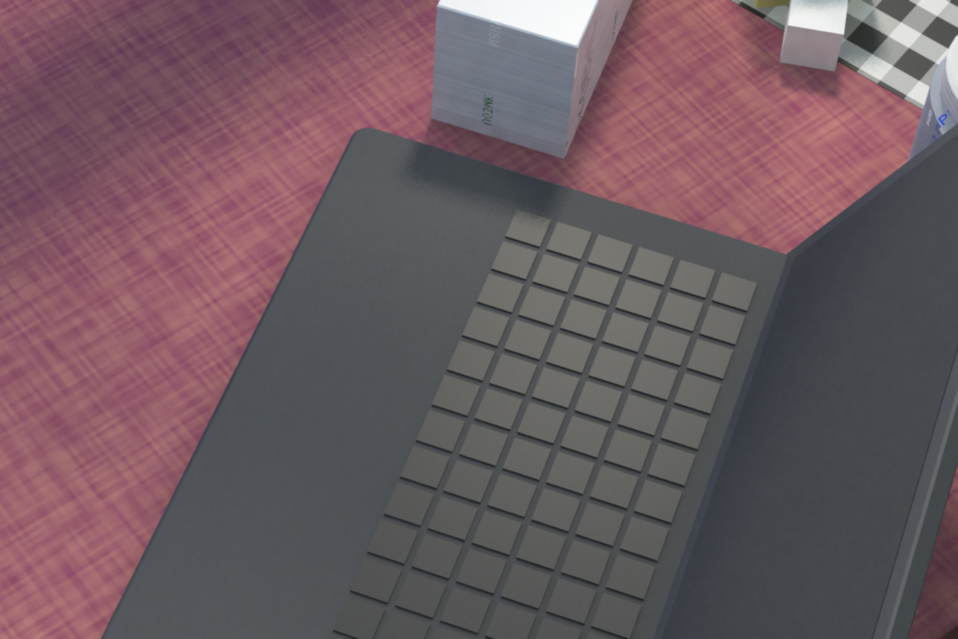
**Question:** Can you tell how far the block at (813, 33) is from the camera? A rough figure will do.
**Answer:** About 1174 mm.

**Question:** At what distance from the camera does the laptop at (572, 420) appear? A rough figure will do.
**Answer:** About 1056 mm.

**Question:** depth of the point at (442, 556)
A rough figure will do.
**Answer:** About 1016 mm.

**Question:** Find out if the point at (687, 558) is farther than 2000 mm from the camera
Answer yes or no.
**Answer:** No.

**Question:** I'd like the distance from the camera to the point at (940, 22). A rough figure will do.
**Answer:** About 1214 mm.

